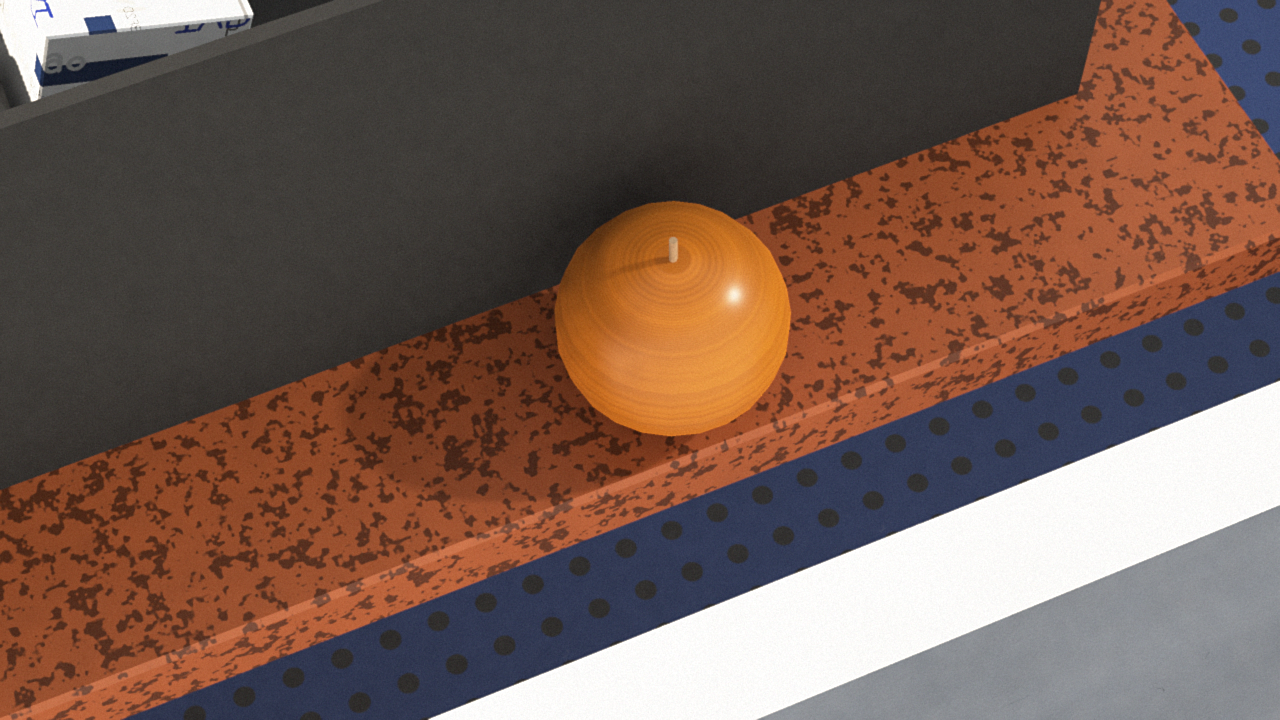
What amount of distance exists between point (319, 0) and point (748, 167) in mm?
181

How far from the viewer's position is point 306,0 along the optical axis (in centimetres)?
85.3

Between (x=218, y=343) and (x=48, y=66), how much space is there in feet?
0.343

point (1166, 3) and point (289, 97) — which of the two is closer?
point (289, 97)

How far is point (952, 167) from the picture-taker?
0.816 m

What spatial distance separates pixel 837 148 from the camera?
31.32 inches

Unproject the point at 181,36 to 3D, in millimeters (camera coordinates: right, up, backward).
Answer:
(-148, 105, -760)

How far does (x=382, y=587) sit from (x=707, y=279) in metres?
0.143

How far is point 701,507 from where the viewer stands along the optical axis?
4.789ft

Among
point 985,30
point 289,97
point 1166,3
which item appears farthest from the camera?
point 1166,3

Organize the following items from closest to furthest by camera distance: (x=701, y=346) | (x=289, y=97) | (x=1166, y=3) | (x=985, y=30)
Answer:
(x=289, y=97) → (x=701, y=346) → (x=985, y=30) → (x=1166, y=3)

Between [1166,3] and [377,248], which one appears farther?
[1166,3]

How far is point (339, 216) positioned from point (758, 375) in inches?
5.39

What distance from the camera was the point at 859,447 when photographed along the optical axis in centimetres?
148.1

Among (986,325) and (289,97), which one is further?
(986,325)

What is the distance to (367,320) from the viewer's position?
0.762 metres

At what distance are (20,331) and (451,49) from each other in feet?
0.502

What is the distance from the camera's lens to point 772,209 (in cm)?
80.8

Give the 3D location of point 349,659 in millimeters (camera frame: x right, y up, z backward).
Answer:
(-174, -180, -1408)

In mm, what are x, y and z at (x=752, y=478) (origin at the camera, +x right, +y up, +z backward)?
(70, -74, -1470)

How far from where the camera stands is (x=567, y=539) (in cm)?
76.8

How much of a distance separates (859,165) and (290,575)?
0.790ft

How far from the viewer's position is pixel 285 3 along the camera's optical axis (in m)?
0.852
